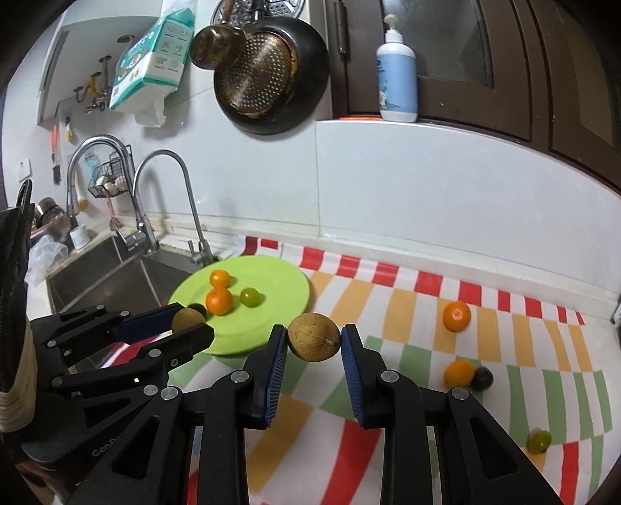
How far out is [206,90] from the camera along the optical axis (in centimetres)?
35.7

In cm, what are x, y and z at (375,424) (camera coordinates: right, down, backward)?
(2.0, 5.0, -6.3)

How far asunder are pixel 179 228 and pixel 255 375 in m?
0.651

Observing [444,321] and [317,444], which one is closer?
[317,444]

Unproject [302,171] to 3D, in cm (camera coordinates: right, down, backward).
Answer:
(-1.9, -16.3, -38.5)

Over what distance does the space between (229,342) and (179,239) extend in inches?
17.82

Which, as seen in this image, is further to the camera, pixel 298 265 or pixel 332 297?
pixel 298 265

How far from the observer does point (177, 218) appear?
596 mm

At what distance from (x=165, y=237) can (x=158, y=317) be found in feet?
1.913

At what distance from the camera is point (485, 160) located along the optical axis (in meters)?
0.250

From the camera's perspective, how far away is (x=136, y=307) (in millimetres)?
370

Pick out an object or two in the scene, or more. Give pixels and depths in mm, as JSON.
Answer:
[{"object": "striped bench", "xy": [408, 310], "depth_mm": 318}]

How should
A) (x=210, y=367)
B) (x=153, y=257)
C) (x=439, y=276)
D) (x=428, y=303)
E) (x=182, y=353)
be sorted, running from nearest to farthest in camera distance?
(x=182, y=353)
(x=210, y=367)
(x=428, y=303)
(x=439, y=276)
(x=153, y=257)

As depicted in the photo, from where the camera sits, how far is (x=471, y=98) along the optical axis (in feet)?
0.830

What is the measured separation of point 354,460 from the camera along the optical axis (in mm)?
157

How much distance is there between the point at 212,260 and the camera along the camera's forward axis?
0.475 m

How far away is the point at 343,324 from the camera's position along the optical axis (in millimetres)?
307

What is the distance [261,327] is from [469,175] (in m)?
0.359
